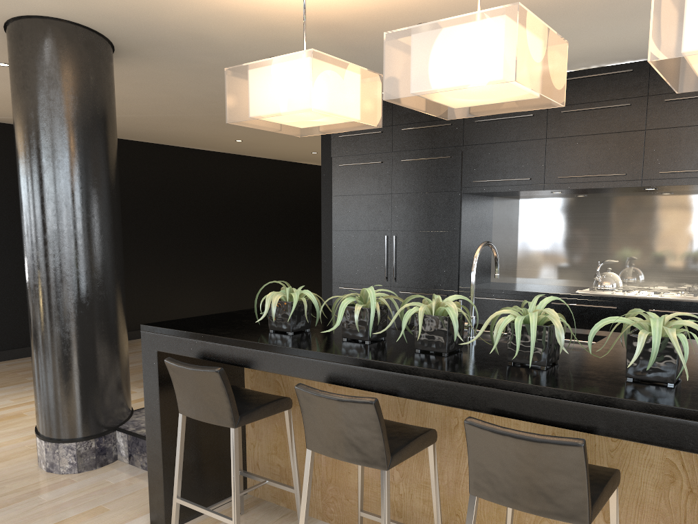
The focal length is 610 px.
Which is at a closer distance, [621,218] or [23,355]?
[621,218]

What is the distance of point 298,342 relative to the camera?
2520mm

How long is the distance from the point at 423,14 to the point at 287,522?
114 inches

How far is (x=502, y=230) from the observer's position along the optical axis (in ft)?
19.2

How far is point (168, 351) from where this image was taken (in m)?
2.89

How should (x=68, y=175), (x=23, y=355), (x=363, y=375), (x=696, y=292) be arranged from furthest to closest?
(x=23, y=355)
(x=696, y=292)
(x=68, y=175)
(x=363, y=375)

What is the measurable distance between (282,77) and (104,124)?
171cm

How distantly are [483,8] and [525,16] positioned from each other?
1407mm

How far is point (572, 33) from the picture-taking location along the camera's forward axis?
12.8 ft

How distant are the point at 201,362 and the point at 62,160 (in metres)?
1.55

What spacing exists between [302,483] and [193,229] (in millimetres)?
6677

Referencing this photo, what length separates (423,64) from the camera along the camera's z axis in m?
2.35

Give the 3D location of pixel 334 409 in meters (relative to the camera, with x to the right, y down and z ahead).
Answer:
(-0.05, 0.53, 2.15)

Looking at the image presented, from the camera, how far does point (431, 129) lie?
18.0ft

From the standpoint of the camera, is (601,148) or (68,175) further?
(601,148)

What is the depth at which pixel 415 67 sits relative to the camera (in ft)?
7.80

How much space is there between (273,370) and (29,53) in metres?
2.51

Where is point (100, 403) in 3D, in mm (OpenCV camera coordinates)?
(-1608, 911, 3852)

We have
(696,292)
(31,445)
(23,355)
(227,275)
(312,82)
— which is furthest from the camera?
(227,275)

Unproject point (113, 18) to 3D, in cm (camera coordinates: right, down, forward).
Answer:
(-135, -139, 363)

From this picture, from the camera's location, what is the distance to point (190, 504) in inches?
108

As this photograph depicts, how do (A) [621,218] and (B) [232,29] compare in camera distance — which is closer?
(B) [232,29]

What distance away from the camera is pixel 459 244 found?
5369 millimetres
